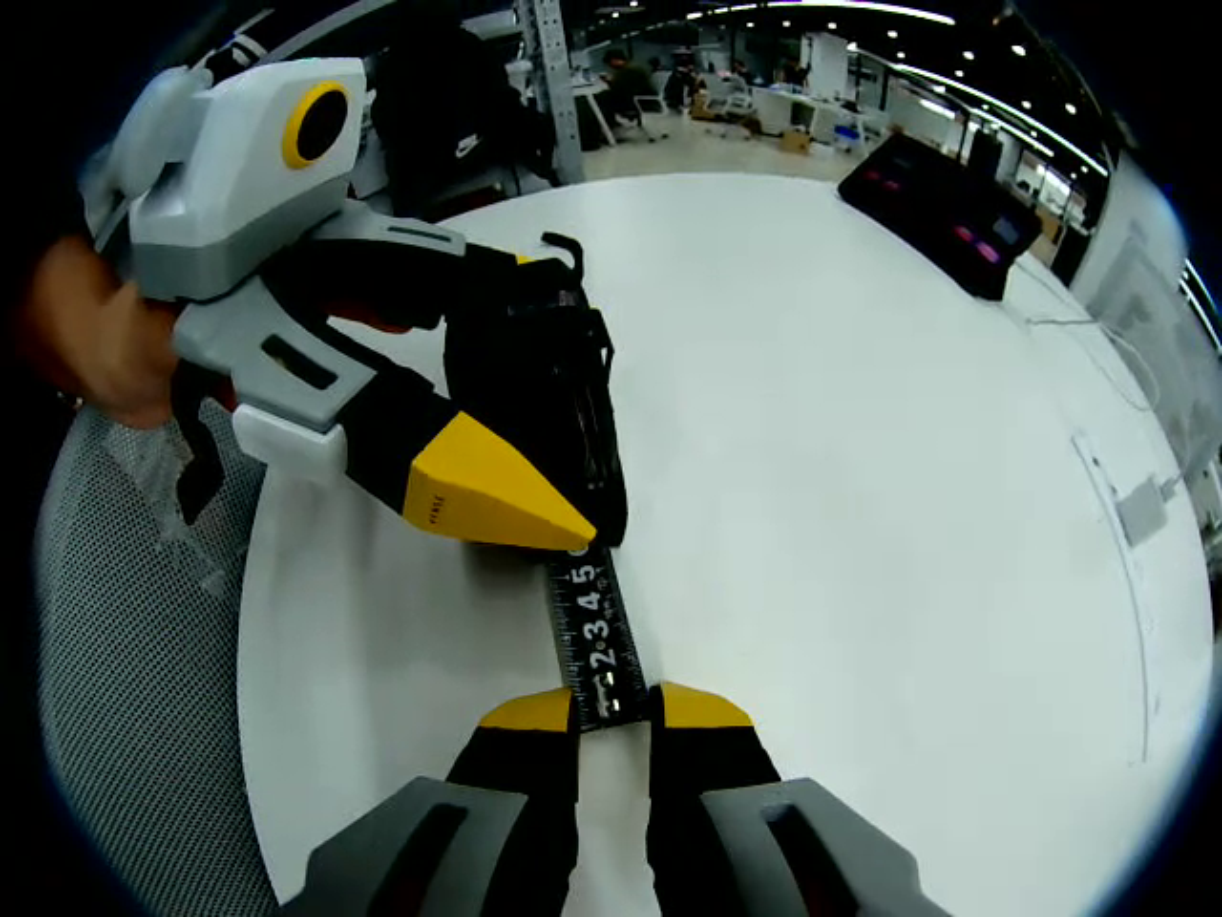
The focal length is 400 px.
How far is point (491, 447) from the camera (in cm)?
10.2
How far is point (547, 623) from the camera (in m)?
0.139
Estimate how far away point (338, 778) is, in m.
0.105
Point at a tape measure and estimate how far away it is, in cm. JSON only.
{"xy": [600, 663], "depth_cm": 10.6}
